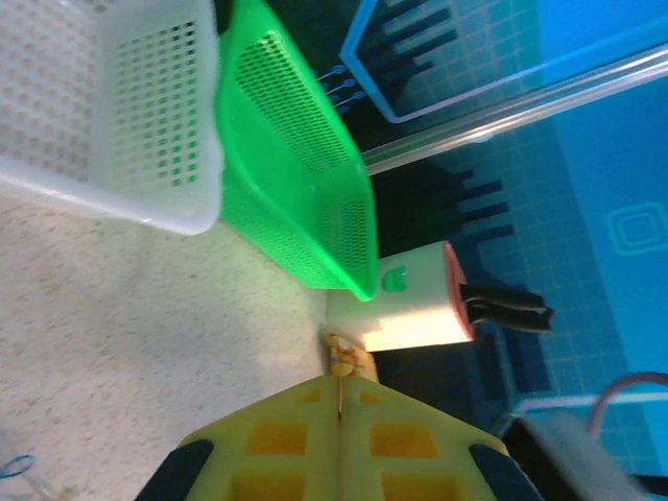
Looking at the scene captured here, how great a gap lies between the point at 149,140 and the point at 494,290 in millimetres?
498

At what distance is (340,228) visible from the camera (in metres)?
0.680

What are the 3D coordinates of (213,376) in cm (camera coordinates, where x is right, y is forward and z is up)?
(-12.2, 41.0, -12.8)

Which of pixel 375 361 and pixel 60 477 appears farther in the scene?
pixel 375 361

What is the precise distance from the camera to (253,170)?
542 millimetres

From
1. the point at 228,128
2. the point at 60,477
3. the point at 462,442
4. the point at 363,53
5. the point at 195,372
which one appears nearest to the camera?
the point at 462,442

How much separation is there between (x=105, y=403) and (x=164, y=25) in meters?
0.328

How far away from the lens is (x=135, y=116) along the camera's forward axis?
0.349 meters

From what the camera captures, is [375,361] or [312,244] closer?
[312,244]

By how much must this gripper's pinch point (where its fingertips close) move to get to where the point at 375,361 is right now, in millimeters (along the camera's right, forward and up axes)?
(79, 694, -182)

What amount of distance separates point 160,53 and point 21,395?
294 millimetres

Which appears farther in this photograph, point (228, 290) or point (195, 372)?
point (228, 290)

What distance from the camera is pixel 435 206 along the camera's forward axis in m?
0.793

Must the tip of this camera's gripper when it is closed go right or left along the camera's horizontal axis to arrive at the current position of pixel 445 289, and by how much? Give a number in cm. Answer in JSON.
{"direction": "right", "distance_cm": 15.6}

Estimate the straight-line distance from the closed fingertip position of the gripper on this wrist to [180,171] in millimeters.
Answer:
279

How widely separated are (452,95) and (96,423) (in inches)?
26.94

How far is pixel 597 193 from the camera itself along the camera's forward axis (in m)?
0.664

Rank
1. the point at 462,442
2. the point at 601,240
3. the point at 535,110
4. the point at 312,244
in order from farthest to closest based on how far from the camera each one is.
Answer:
the point at 535,110 > the point at 601,240 > the point at 312,244 > the point at 462,442

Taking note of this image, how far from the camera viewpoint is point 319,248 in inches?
17.45

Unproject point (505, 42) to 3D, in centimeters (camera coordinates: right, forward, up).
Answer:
(25.5, 59.6, 30.8)

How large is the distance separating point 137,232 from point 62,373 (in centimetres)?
13.5

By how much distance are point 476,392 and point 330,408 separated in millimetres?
699

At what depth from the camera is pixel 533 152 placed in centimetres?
72.3

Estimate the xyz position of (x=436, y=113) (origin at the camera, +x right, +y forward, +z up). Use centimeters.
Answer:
(19.0, 74.8, 25.2)

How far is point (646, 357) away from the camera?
0.593 m

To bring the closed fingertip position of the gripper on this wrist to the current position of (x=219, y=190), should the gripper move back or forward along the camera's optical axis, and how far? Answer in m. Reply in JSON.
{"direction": "forward", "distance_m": 0.227}

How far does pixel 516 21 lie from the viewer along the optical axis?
0.562m
